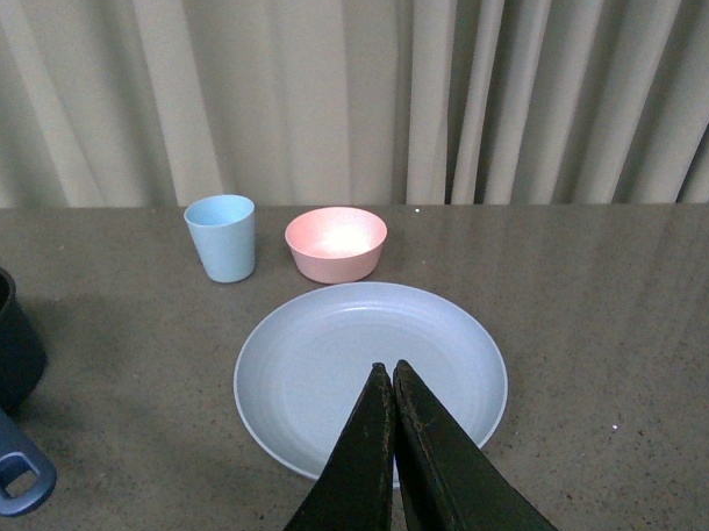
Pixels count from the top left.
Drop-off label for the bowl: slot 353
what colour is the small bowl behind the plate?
Pink
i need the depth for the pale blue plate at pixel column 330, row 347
I'd estimate 16.8 inches.
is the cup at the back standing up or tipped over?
The cup is standing upright.
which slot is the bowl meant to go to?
The bowl should go to slot 353.
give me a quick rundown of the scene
A large pale plate sits in the middle of a grey-brown speckled surface, with a light blue cup and a small pink bowl behind it. A dark container and a blue handle-like piece with a hole are partly in view at the left edge. Light curtains hang in the background, and dark gripper fingers reach in from the bottom.
